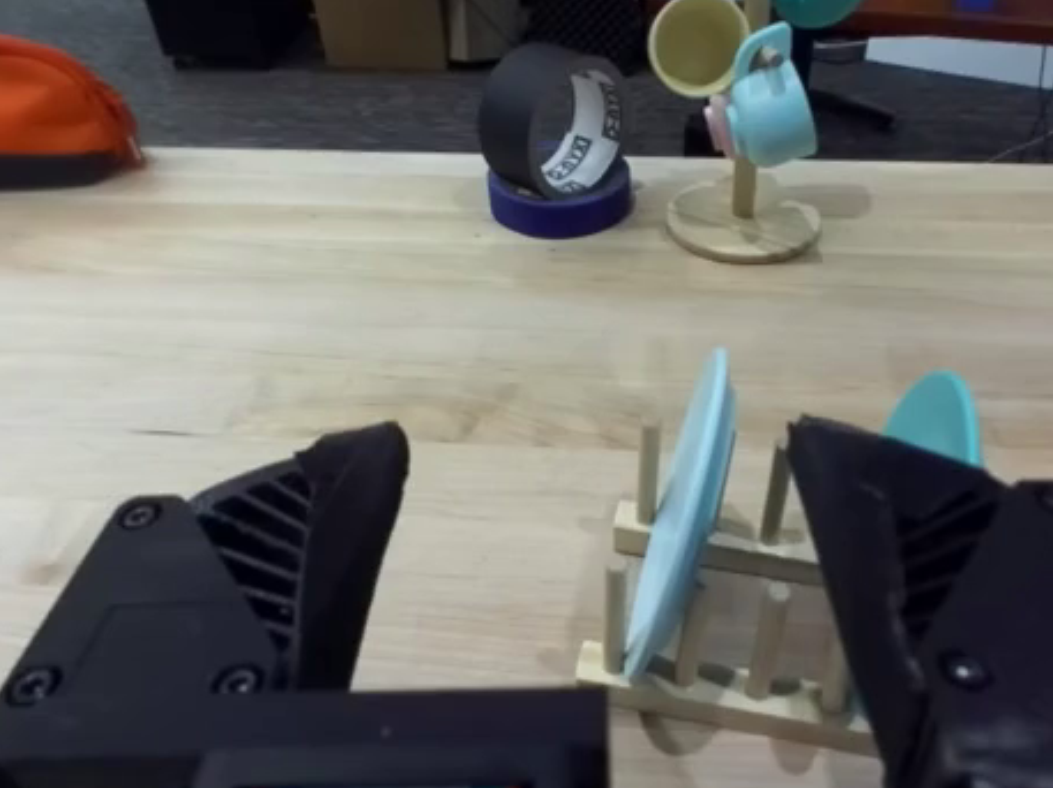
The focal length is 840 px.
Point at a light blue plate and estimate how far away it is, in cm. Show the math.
Pixel: (683, 526)
Opposite edges: (636, 676), (728, 379)
Apparent size = sqrt((728 - 636)^2 + (676 - 379)^2) = 311 px
Real size: about 9.4 cm
Depth = focal length * real size / apparent size = 840 * 9.4 / 311 = 25.4 cm
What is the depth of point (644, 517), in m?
0.346
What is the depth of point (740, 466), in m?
0.393
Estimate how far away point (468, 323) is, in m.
0.482
